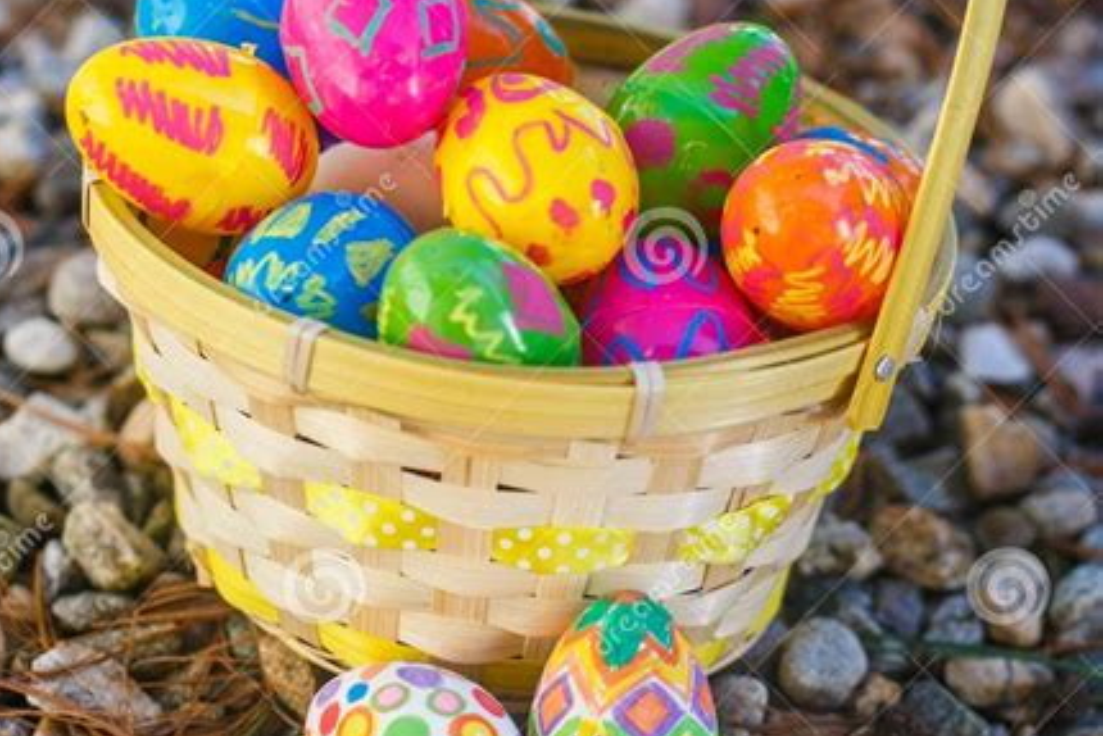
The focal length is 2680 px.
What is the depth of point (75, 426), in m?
0.74
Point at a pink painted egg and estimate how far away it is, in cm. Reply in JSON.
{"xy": [375, 37], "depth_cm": 60.5}
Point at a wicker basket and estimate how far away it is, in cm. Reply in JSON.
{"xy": [478, 447], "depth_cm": 56.4}
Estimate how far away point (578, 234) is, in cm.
60.4
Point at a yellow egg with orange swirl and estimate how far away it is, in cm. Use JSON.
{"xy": [193, 132], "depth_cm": 60.6}
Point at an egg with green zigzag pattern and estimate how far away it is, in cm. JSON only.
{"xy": [627, 721], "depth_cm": 57.9}
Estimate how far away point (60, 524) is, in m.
0.71
